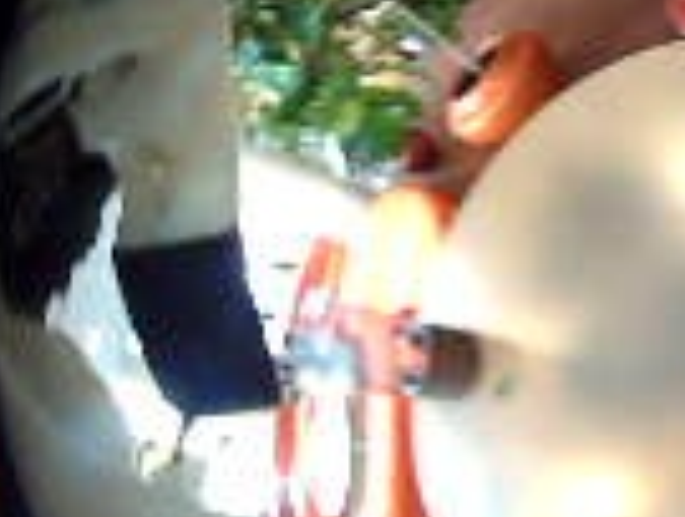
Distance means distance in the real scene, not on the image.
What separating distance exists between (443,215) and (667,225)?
5.287 ft

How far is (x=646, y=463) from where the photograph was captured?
0.264m

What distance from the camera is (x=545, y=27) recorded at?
250.3 centimetres

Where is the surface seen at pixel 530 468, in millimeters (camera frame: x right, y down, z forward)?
(191, 268, 423)

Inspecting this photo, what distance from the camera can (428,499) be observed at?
2.172ft

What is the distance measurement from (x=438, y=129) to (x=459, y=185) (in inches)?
45.52

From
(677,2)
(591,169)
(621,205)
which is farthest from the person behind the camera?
(677,2)

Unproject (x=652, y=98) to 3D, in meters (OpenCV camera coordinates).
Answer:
(0.361, -0.223, 0.365)

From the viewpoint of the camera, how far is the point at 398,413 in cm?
115.7

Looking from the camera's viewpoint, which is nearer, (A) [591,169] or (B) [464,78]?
(A) [591,169]

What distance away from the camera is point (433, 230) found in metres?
1.802

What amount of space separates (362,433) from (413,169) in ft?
6.525

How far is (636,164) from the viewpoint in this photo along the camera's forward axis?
36.3cm

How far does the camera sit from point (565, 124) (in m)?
0.538

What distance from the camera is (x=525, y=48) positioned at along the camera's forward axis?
5.207 feet

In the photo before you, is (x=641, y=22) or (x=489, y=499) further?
(x=641, y=22)

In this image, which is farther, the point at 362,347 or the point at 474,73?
the point at 474,73

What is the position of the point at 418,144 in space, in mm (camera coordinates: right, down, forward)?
(559, -920, 3269)

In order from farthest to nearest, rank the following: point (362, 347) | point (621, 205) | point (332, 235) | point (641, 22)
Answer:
point (332, 235) → point (641, 22) → point (362, 347) → point (621, 205)

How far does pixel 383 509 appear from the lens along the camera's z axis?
45.00 inches

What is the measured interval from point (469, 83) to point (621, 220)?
187.0 centimetres

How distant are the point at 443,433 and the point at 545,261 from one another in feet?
1.148

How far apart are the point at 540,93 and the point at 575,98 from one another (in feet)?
4.265
